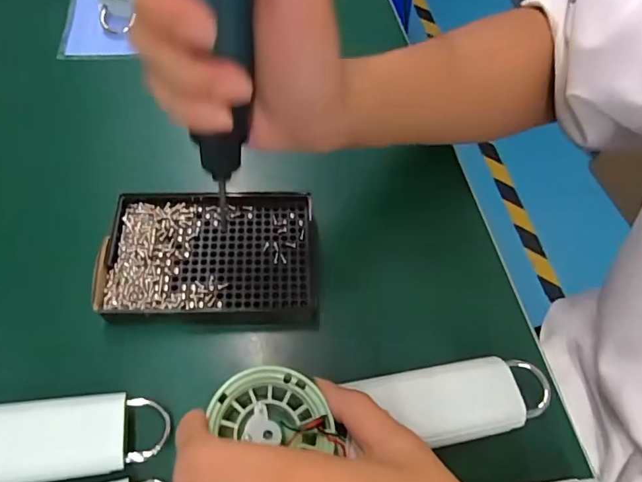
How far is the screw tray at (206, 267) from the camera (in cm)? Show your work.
Edges: (97, 258), (317, 258)
True size ≈ 15.3 cm
Apparent size = 317 − 97 = 220 px
Focal length ≈ 460 px
Distance = focal length × true size ÷ apparent size = 460 × 15.3 ÷ 220 = 32.0 cm
